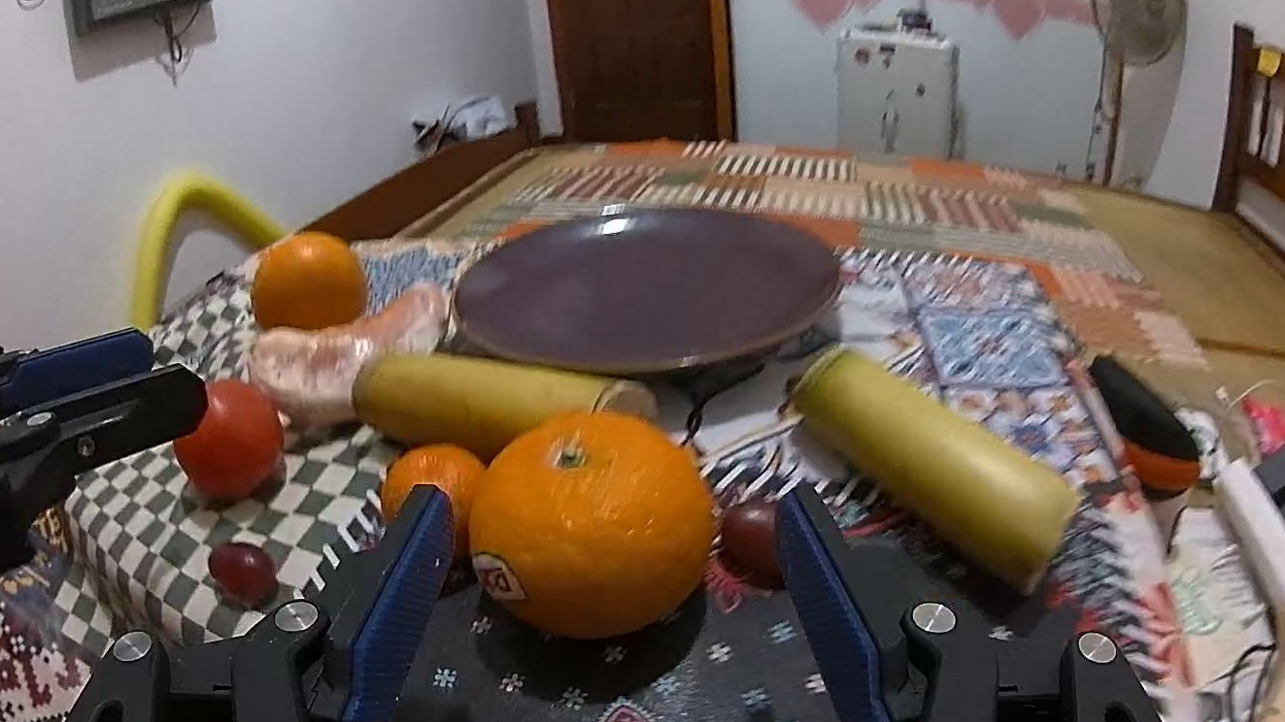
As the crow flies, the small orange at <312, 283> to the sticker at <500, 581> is two hundred fourteen millimetres.
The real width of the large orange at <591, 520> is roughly fifty-nine millimetres.
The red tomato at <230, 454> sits one hundred ninety-two millimetres from the camera.
